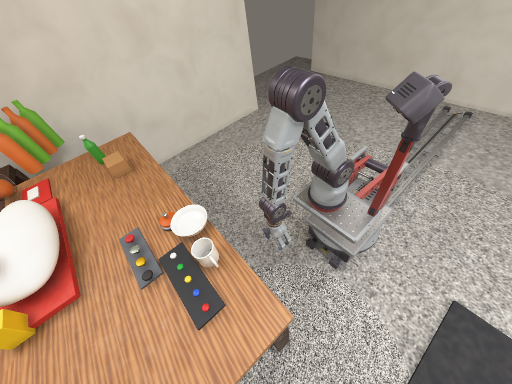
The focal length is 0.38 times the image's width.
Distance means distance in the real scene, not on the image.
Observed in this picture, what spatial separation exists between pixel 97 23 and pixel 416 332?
3.169 m

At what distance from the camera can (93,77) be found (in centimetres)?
182.9

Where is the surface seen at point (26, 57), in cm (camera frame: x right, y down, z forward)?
(-169.5, -99.3, 153.5)

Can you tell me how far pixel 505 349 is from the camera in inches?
44.35

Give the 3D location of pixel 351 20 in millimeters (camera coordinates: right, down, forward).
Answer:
(1379, -2476, 3000)

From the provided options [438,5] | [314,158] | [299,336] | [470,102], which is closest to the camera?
[314,158]

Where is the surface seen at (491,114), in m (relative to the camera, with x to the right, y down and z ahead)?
(2.772, -0.912, 2.447)

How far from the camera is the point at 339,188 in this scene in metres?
0.862

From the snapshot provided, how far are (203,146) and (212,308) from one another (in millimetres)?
2336

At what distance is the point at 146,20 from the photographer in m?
1.863

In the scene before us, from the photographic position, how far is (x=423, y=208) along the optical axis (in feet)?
5.797

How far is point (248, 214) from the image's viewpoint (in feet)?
6.442

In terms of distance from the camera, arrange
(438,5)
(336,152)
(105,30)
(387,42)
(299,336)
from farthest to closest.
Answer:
(387,42) → (438,5) → (105,30) → (299,336) → (336,152)

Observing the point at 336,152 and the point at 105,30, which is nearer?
the point at 336,152

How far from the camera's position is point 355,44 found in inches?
123.46

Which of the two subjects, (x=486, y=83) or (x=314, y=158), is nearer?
(x=314, y=158)

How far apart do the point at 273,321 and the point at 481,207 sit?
206.3 centimetres

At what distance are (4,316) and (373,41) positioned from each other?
4246mm

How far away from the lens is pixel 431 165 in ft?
6.765

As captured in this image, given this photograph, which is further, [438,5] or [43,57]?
[438,5]

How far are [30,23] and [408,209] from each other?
321.0 centimetres

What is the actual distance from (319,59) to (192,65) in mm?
2496

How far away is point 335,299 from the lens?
4.624 ft
